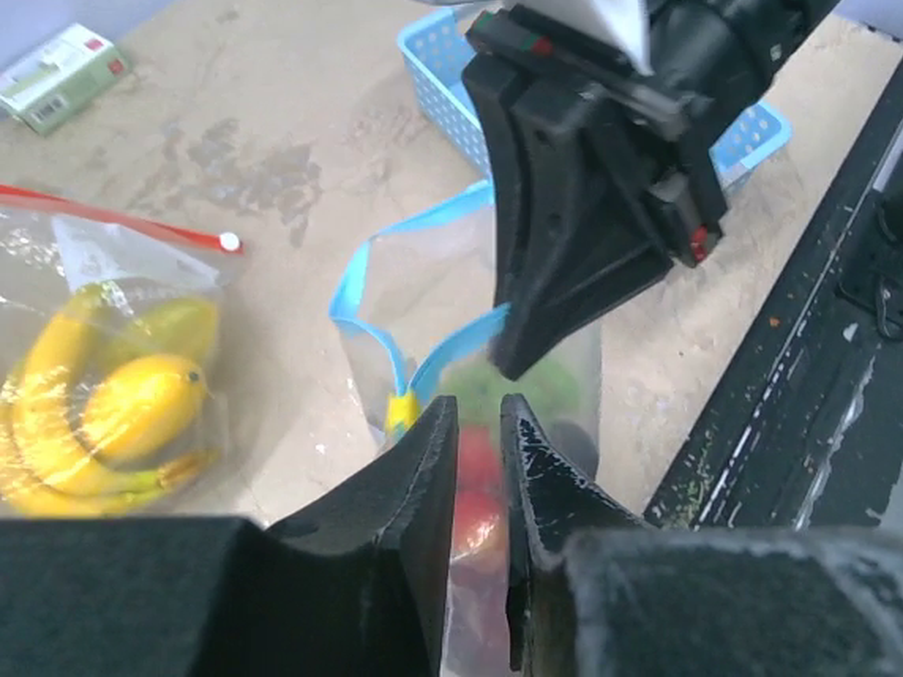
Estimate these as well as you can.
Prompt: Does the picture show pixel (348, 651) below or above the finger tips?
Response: Below

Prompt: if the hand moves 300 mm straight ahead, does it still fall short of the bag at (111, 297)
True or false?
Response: False

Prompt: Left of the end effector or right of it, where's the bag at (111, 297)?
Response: Left

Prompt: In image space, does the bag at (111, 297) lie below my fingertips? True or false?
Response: False

